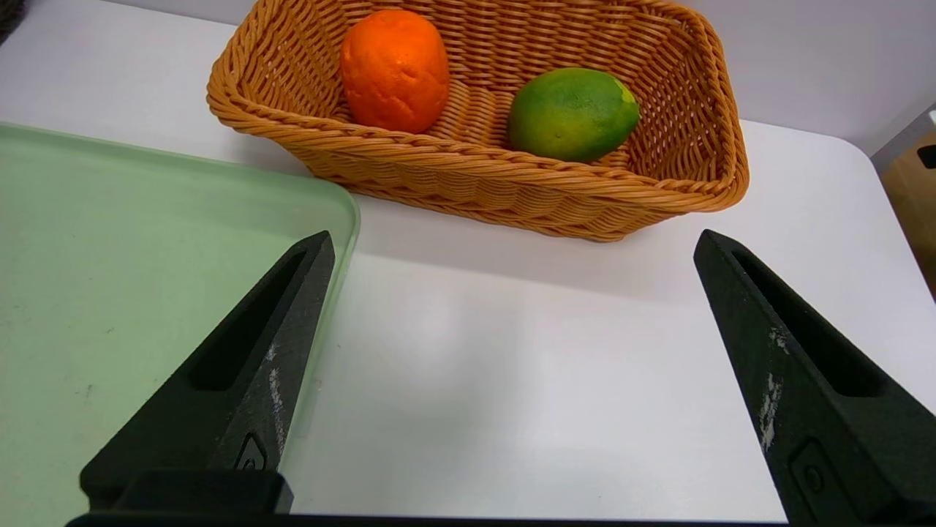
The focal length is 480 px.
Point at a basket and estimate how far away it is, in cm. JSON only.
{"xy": [450, 169], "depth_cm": 24.8}
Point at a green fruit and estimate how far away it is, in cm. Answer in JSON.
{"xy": [573, 118], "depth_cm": 29.9}
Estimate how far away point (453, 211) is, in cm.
33.6
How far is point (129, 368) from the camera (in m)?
0.250
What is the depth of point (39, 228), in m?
0.291
